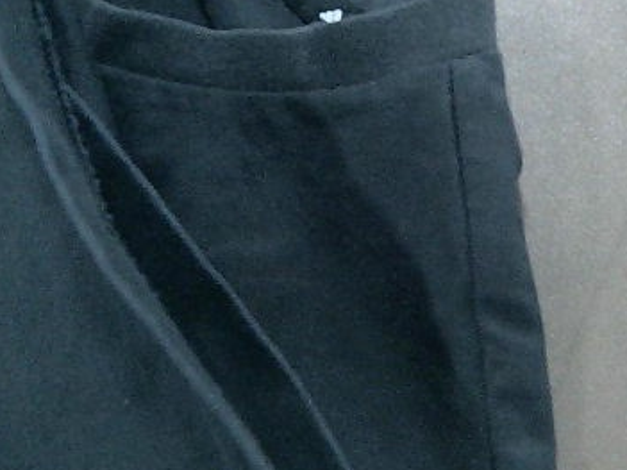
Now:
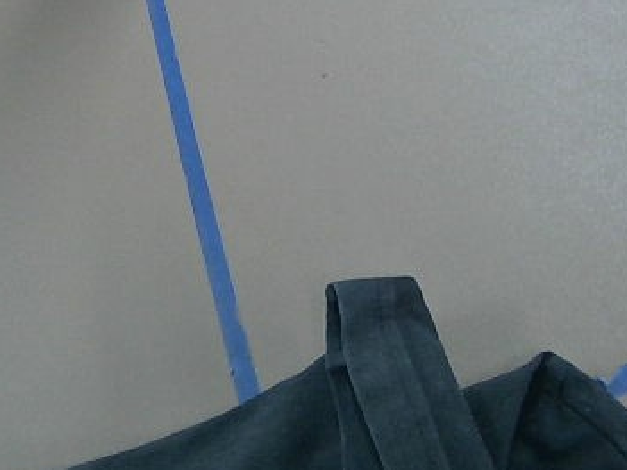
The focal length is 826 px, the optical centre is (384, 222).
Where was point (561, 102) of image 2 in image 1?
out of view
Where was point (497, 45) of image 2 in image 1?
out of view
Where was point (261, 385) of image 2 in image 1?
out of view
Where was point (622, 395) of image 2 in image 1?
out of view
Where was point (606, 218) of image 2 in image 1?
out of view
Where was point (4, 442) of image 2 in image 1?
out of view
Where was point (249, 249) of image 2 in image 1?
out of view
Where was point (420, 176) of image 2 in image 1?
out of view
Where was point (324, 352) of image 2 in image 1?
out of view
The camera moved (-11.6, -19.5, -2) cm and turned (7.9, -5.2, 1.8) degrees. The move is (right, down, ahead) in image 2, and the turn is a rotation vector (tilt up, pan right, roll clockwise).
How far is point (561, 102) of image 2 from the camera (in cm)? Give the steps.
Same point in image 1: out of view, so can't triangulate
Estimated depth ~ 35.4 cm
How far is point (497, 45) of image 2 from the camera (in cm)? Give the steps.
Same point in image 1: out of view, so can't triangulate
Estimated depth ~ 37.7 cm
